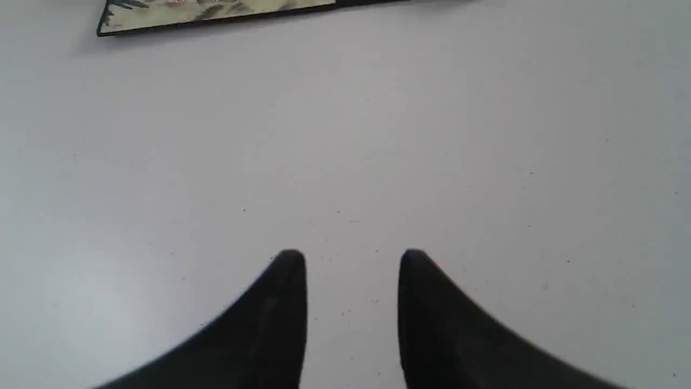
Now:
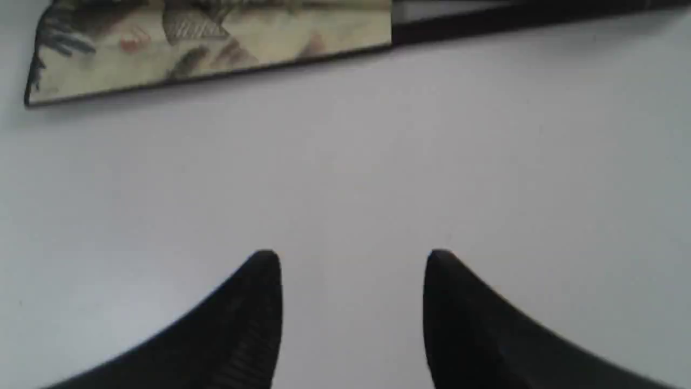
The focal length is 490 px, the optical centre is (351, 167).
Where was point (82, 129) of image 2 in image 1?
[135, 49]
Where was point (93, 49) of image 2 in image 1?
[146, 6]
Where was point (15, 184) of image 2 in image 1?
[83, 80]
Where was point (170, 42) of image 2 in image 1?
[199, 2]
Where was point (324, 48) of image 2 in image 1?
[295, 5]
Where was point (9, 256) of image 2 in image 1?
[74, 121]
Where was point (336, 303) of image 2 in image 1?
[297, 133]
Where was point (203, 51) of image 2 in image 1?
[220, 6]
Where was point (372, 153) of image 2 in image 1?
[322, 59]
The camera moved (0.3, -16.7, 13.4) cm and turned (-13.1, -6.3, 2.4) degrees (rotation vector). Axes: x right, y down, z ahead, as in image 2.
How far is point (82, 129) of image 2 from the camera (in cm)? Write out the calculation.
Same point in image 1: (135, 49)
Lens distortion: small
Without the rotation = (135, 49) rotated by (13.1, 6.3, -2.4) degrees = (175, -62)
Parallax in y = -62 - 129 = -191 px
Pixels from centre = -62 - 167 = -229 px
Depth = (focal length · move down - pixels from centre · move ahead) / parallax = (490 · (-16.7) - (-229) · 13.4) / (-191) = (-8183 - (-3068.6)) / (-191) = -5114.4 / (-191) = 26.8 cm
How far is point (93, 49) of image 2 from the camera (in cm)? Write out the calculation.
Same point in image 1: (146, 6)
Lens distortion: small
Without the rotation = (146, 6) rotated by (13.1, 6.3, -2.4) degrees = (180, -112)
Parallax in y = -112 - 49 = -161 px
Pixels from centre = -112 - 167 = -279 px
Depth = (focal length · move down - pixels from centre · move ahead) / parallax = (490 · (-16.7) - (-279) · 13.4) / (-161) = (-8183 - (-3738.6)) / (-161) = -4444.4 / (-161) = 27.6 cm
